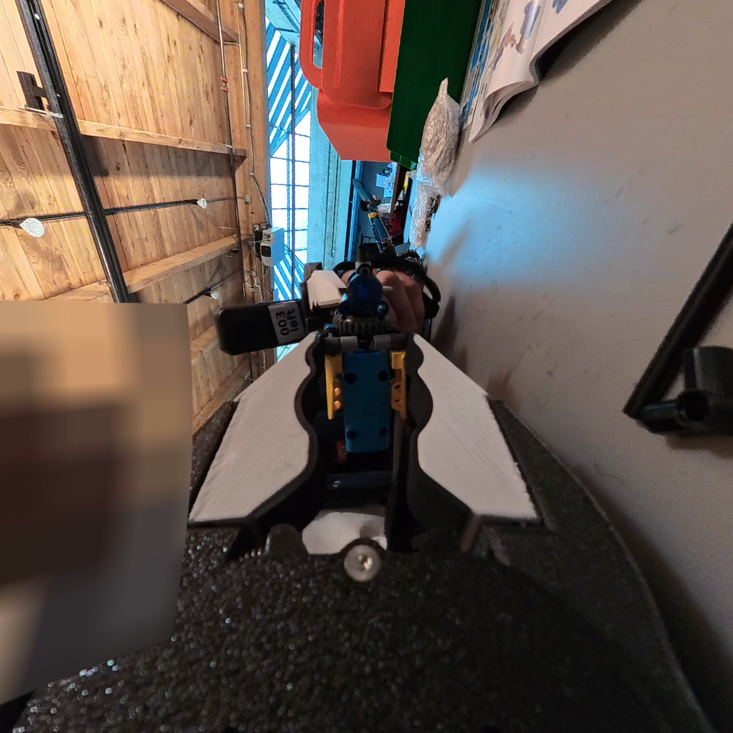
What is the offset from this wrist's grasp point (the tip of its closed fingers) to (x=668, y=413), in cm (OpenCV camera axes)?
(6.2, 2.5, -9.0)

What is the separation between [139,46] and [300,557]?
4.767 metres

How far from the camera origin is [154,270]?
3438 millimetres

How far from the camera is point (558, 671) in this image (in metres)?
0.041

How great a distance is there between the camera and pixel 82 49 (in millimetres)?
2467

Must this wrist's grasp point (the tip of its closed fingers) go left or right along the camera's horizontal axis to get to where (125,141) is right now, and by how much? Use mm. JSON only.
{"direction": "left", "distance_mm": 2346}

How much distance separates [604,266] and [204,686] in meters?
0.136

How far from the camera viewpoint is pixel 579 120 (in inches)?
5.04

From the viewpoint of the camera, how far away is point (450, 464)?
0.073 meters

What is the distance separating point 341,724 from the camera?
3.7 centimetres

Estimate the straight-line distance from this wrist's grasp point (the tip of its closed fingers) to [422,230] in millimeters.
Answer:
561

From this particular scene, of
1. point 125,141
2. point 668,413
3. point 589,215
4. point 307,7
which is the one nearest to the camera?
point 668,413

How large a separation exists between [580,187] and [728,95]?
0.051m

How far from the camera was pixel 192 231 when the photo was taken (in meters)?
4.228

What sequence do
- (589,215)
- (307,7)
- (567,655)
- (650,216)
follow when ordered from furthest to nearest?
(307,7) > (589,215) > (650,216) > (567,655)

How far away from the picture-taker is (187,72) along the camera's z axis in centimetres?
361.8

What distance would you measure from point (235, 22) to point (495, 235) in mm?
6024

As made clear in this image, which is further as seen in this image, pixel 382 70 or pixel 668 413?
pixel 382 70

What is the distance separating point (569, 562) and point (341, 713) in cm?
4.4

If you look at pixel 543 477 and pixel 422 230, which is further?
pixel 422 230

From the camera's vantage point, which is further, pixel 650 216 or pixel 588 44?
pixel 588 44

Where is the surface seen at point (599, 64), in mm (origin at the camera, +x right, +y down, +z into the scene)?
(91, -118, 120)

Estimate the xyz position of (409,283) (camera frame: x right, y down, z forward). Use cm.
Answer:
(4.0, -7.6, 28.1)

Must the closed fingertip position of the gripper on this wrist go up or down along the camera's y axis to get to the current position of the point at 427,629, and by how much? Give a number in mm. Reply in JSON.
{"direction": "down", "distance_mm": 53}

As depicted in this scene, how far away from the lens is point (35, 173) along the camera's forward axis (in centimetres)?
230.2

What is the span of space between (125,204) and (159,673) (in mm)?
4259

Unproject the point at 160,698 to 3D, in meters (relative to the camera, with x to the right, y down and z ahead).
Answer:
(-0.026, 0.042, 0.038)
